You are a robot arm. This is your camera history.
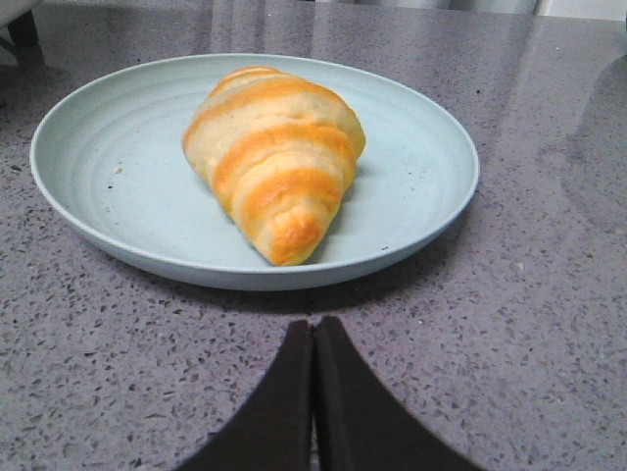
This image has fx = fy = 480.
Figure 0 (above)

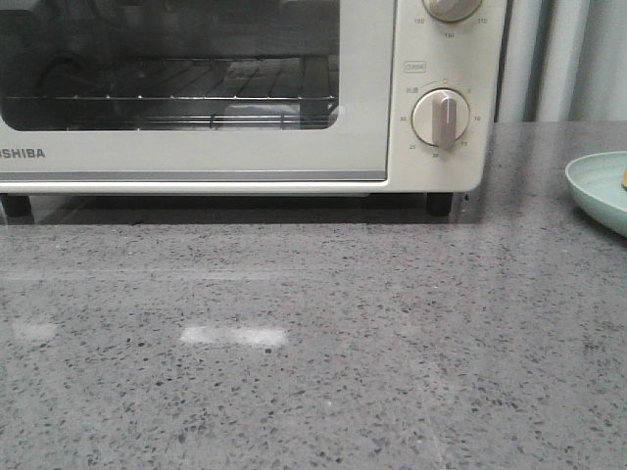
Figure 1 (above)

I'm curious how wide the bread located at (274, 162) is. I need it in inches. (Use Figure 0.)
about 3.1 in
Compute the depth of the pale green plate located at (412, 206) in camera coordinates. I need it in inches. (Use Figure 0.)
about 9.1 in
